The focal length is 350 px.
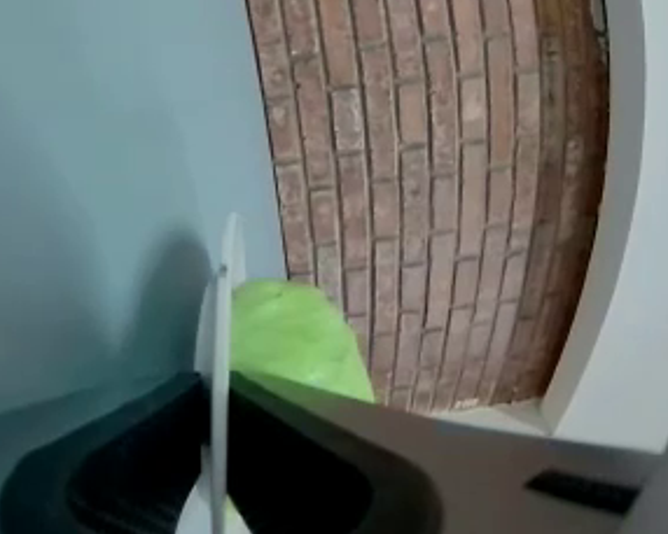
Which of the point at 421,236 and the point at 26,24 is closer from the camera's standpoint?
the point at 26,24

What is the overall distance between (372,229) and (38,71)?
66.1cm

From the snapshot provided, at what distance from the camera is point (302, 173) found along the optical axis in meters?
0.635

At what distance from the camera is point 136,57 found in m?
0.124

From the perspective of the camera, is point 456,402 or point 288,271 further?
point 456,402

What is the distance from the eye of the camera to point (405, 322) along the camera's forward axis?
32.55 inches

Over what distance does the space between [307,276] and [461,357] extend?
0.447 meters

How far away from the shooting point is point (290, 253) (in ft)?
2.334

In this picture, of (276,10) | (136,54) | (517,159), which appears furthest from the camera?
(517,159)

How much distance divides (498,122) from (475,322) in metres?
0.438

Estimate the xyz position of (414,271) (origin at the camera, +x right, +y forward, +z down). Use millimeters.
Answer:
(166, 764, 11)

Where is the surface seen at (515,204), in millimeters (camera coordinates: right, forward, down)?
(366, 716, -114)

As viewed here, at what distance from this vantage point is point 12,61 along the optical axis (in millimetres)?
56

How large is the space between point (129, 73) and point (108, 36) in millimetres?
20

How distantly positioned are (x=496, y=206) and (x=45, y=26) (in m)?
0.766

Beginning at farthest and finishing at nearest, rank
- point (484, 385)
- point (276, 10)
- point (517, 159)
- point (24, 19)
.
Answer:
point (484, 385) > point (517, 159) > point (276, 10) > point (24, 19)

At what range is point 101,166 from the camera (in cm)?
10.2

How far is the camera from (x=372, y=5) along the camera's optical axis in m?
0.509

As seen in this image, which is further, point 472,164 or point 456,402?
point 456,402

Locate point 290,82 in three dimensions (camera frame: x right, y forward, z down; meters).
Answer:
(-0.059, 0.553, -0.313)

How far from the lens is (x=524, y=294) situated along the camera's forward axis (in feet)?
2.716

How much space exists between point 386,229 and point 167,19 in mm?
589

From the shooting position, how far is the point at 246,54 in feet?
1.421
